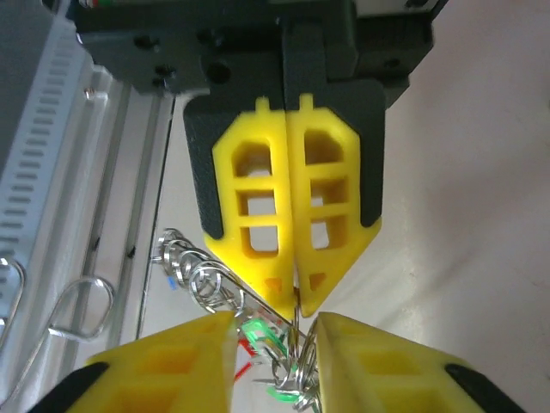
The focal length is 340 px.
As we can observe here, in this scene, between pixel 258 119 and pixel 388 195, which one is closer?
pixel 258 119

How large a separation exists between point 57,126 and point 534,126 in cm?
49.5

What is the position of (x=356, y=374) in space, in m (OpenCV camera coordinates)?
(0.015, 0.030, 0.061)

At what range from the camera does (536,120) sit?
14.89 inches

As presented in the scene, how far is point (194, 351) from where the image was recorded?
0.070m

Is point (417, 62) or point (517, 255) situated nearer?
point (417, 62)

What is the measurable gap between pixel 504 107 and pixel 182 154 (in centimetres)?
35.8

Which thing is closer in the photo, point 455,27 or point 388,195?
point 388,195

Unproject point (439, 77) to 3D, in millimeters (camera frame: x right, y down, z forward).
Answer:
(189, -147, 382)

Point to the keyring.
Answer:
(198, 280)

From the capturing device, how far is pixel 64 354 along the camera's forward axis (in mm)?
246

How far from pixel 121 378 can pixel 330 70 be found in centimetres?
8.3

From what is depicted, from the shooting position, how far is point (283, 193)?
0.303 ft

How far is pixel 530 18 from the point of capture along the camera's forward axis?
434 mm

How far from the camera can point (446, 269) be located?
0.306 metres

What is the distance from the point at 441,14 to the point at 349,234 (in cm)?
44.5

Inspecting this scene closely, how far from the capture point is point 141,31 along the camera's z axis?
0.084m

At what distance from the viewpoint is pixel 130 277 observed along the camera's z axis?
27.1cm
